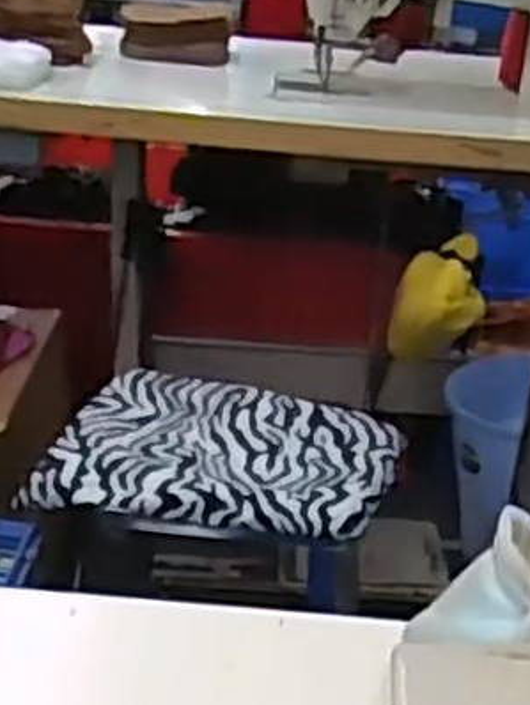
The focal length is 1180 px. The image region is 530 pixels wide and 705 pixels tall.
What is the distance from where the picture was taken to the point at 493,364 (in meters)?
1.91

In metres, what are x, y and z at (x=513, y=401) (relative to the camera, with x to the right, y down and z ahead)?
(0.395, 0.078, 1.877)

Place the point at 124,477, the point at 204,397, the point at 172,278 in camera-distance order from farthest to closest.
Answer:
the point at 172,278
the point at 204,397
the point at 124,477

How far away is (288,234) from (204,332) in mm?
231

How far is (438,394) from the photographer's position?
6.748 ft

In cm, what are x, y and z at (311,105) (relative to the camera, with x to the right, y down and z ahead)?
(6.3, -33.4, 165.8)

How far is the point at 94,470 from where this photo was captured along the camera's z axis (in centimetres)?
124.8

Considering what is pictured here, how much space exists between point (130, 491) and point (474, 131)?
69.2 cm

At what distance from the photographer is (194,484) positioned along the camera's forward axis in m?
1.22

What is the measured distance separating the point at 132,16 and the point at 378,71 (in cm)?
38.8

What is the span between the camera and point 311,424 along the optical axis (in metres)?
1.40

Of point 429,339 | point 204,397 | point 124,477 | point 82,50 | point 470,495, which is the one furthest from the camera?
point 470,495

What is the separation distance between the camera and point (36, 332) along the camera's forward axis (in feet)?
5.88

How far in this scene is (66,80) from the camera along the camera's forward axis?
5.459 ft

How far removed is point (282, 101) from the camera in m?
1.66

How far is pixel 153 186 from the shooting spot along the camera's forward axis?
2.31 meters

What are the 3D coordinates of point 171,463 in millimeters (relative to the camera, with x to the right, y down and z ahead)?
(-102, 121, 1278)

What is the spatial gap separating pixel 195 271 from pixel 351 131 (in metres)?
0.64

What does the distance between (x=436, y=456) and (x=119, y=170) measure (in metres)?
0.76

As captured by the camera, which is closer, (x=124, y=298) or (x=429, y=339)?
(x=429, y=339)

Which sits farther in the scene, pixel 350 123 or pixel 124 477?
pixel 350 123

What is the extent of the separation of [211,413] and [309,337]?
686 mm

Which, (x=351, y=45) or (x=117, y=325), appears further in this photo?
(x=117, y=325)
